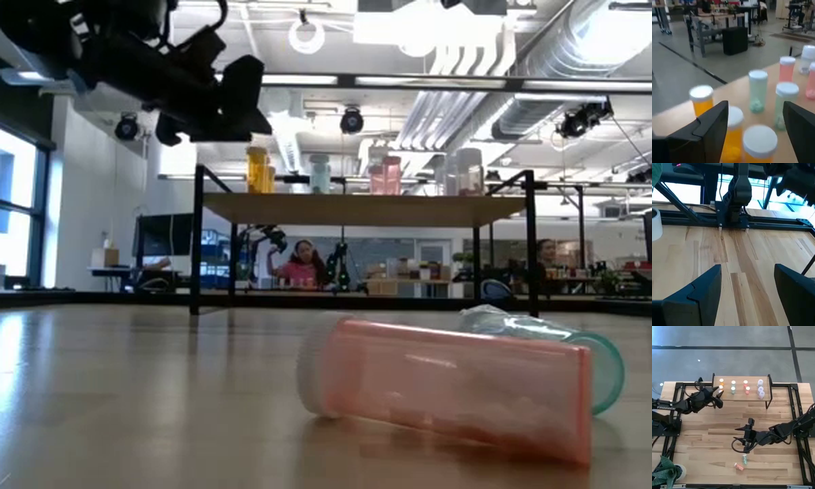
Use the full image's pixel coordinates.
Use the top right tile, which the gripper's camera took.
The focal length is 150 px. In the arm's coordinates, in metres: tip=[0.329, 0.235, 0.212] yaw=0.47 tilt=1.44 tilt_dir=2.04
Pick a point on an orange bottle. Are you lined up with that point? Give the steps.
Orange bottle: at (759, 145)
Spot straight below the gripper: (757, 130)
Gap right in the picture ≈ 0.000 m
Gap up in the picture ≈ -0.015 m
Picture right, in the arm's axes = (cos(yaw), sin(yaw)) = (cos(0.47), sin(0.47)) = (0.892, 0.453)
Picture up, in the arm's axes = (-sin(yaw), cos(yaw)) = (-0.453, 0.892)
Move = gap right · picture right + gap up · picture up = 0.000 · (0.892, 0.453) + (-0.015) · (-0.453, 0.892) = (0.007, -0.013) m
Goal = tip + move = (0.329, 0.235) + (0.007, -0.013) = (0.336, 0.222) m
Distance to move = √(0.007² + (-0.013)²) = 0.015 m
Lined up (within 0.02 m)? 0.015 < 0.02, so yes
